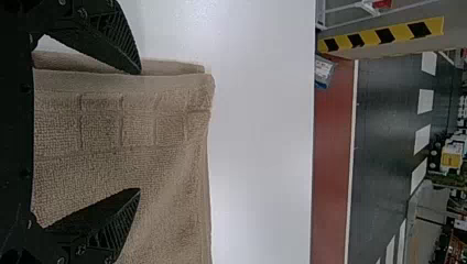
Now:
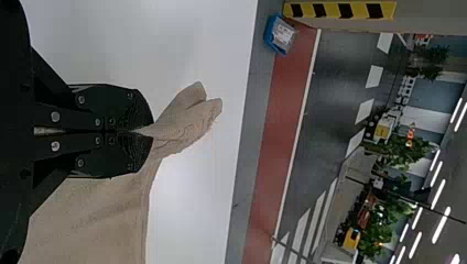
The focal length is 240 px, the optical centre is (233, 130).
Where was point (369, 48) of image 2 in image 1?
[413, 73]
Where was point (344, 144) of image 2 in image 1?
[406, 179]
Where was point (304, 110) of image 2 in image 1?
[354, 144]
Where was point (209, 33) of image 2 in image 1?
[272, 54]
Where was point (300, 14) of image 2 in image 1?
[335, 48]
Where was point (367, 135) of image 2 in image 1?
[431, 166]
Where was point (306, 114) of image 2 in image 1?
[357, 149]
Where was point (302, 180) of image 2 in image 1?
[364, 224]
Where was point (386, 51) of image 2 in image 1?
[432, 73]
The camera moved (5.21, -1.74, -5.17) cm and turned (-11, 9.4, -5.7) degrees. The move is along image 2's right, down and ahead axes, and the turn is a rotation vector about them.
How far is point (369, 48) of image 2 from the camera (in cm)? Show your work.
Same point in image 1: (413, 73)
Lens distortion: small
With the camera's turn undone = (413, 73) rotated by (11, -9.4, 5.7) degrees = (372, 46)
Disparity in x = 372 − 369 = 3 px, too small to triangulate
Depth ≈ 505.9 cm
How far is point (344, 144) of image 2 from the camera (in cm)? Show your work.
Same point in image 1: (406, 179)
Lens distortion: small
With the camera's turn undone = (406, 179) rotated by (11, -9.4, 5.7) degrees = (346, 143)
Disparity in x = 346 − 344 = 2 px, too small to triangulate
Depth ≈ 576.9 cm
